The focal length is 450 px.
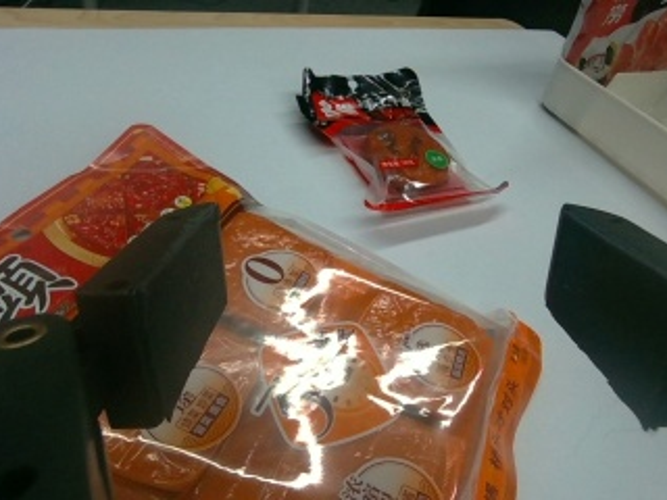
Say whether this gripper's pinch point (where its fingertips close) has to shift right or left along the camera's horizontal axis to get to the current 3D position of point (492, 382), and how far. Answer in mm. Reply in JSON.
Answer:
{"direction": "right", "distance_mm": 60}

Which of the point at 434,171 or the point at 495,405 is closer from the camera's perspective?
the point at 495,405

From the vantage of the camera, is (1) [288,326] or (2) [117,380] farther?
(1) [288,326]

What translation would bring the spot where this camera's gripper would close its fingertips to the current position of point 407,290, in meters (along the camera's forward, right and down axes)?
(0.121, 0.027, 0.025)

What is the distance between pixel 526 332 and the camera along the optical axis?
0.24 metres

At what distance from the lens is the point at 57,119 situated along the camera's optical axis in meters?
0.28

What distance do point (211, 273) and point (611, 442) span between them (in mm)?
217

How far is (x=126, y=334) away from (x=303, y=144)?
0.26 metres

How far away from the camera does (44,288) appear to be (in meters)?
0.20

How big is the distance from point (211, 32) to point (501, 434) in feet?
1.26

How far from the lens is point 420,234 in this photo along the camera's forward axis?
28.3 cm

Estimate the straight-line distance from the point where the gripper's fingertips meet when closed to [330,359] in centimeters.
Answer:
9.6

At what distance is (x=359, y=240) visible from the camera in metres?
0.27

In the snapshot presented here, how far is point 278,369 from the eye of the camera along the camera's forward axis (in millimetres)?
181

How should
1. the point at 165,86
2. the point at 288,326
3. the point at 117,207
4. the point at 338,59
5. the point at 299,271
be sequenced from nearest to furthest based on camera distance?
the point at 288,326 → the point at 299,271 → the point at 117,207 → the point at 165,86 → the point at 338,59

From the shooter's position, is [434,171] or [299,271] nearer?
[299,271]

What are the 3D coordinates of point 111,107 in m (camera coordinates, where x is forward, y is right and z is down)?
(0.300, -0.143, -0.092)

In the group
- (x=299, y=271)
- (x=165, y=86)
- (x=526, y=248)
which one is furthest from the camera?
(x=165, y=86)

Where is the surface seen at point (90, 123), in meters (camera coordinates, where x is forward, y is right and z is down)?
(0.285, -0.148, -0.077)

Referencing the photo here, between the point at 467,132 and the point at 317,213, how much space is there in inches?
7.20

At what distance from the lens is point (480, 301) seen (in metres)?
0.26

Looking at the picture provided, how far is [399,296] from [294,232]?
0.06 meters

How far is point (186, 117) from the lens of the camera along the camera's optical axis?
0.31 meters

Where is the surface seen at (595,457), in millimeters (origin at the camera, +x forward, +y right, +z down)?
(205, 124, 98)

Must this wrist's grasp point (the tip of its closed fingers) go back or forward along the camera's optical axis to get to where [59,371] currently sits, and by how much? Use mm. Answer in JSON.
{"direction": "back", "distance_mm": 47}

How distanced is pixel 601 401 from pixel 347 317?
0.14 meters

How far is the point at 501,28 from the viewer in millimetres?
639
